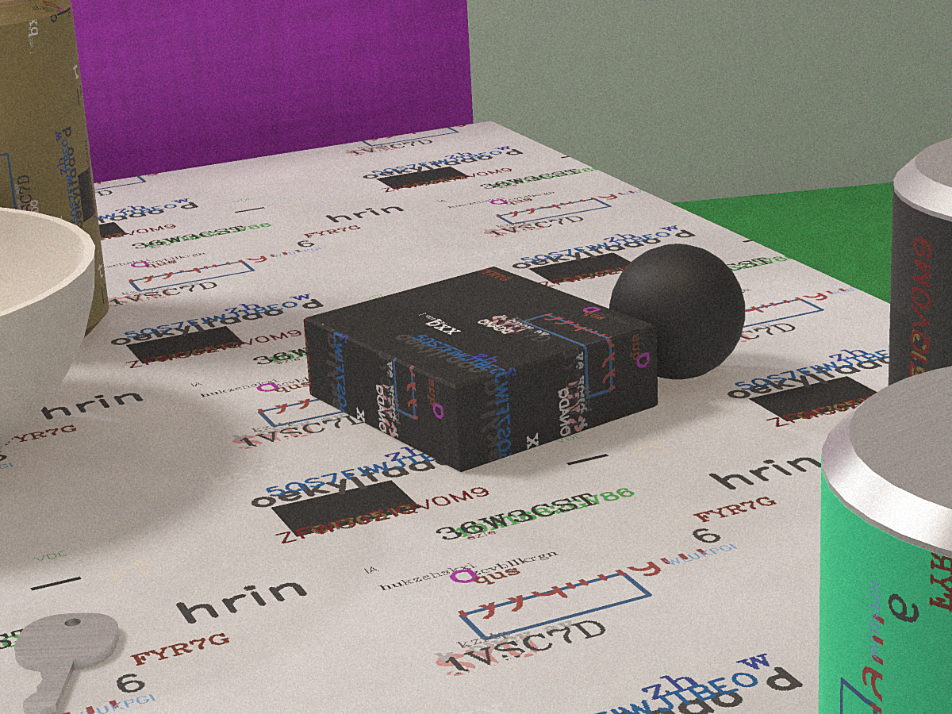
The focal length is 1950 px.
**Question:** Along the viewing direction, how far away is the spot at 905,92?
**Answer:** 4098 millimeters

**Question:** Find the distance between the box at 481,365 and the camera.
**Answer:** 565 millimeters

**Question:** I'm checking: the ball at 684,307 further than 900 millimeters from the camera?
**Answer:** Nope

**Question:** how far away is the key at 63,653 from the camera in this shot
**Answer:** 465 millimeters

